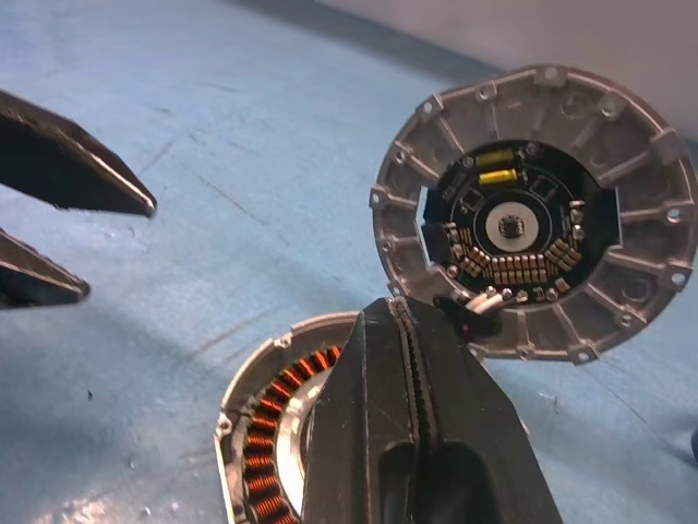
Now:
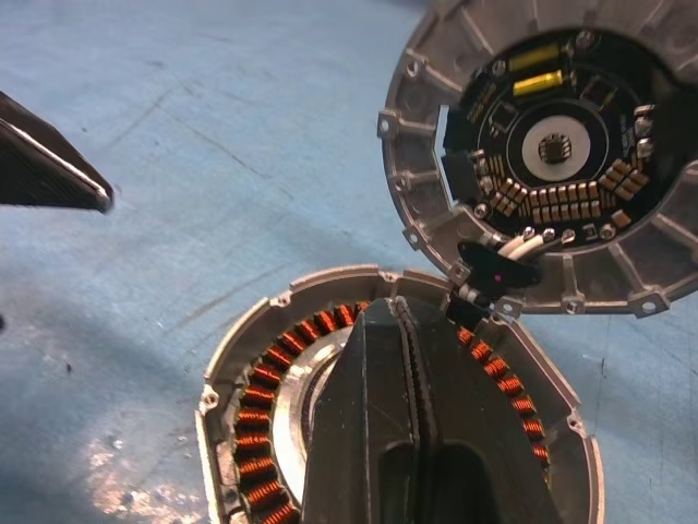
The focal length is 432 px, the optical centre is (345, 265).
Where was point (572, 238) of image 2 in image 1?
[525, 298]
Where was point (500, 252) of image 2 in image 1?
[467, 306]
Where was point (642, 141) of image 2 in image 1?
[576, 227]
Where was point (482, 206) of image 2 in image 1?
[454, 268]
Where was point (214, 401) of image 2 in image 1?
[227, 427]
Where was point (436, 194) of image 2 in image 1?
[416, 256]
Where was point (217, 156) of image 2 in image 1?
[221, 202]
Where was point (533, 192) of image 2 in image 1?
[494, 259]
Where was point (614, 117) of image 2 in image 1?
[555, 207]
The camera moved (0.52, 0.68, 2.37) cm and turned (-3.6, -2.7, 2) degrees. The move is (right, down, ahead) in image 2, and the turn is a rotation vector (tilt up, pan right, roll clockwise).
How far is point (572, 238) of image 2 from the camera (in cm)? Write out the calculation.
Match in image 1: (525, 298)
Lens distortion: small
With the camera's turn undone = (525, 298) rotated by (3.6, 2.7, -2) degrees = (550, 264)
Shift in y = 264 - 238 = 26 px
Pixels from centre = 264 - 265 = -1 px
Depth = (focal length × move down - pixels from centre × move ahead) / shift = (432 × 0.68 - (-1) × 2.37) / 26 = (293.76 - (-2.37)) / 26 = 296.13 / 26 = 11.4 cm
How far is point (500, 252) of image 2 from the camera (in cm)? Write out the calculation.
Match in image 1: (467, 306)
Lens distortion: small
With the camera's turn undone = (467, 306) rotated by (3.6, 2.7, -2) degrees = (490, 274)
Shift in y = 274 - 252 = 22 px
Pixels from centre = 274 - 265 = 9 px
Depth = (focal length × move down - pixels from centre × move ahead) / shift = (432 × 0.68 - 9 × 2.37) / 22 = (293.76 - 21.33) / 22 = 272.43 / 22 = 12.4 cm
